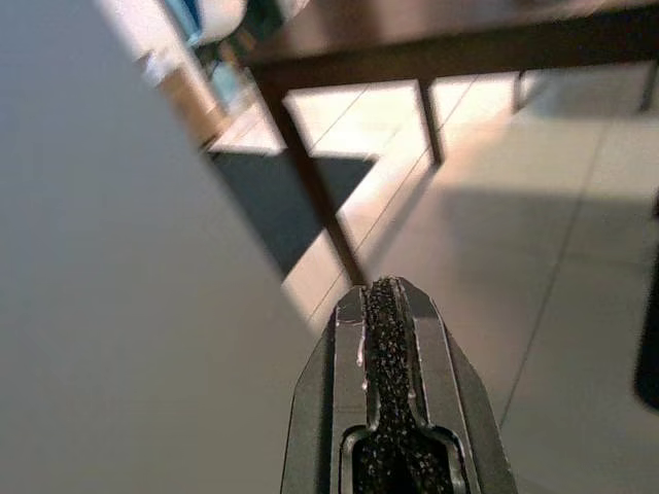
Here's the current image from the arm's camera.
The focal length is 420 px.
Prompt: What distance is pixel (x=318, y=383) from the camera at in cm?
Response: Roughly 7.2 cm.

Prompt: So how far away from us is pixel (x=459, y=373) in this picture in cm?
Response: Roughly 7.2 cm.

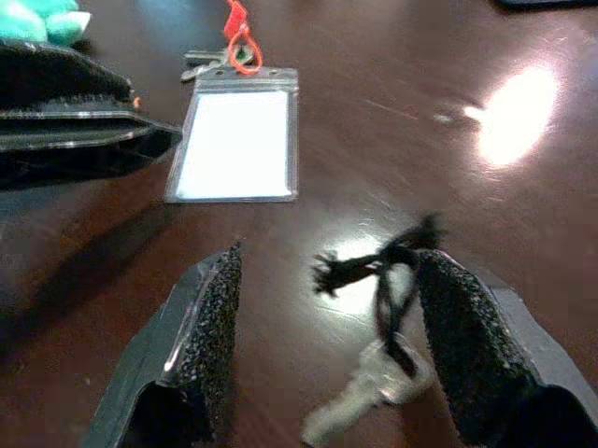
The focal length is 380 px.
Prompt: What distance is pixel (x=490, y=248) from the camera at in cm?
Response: Roughly 14.7 cm.

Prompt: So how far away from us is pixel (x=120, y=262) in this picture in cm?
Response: Roughly 14.6 cm.

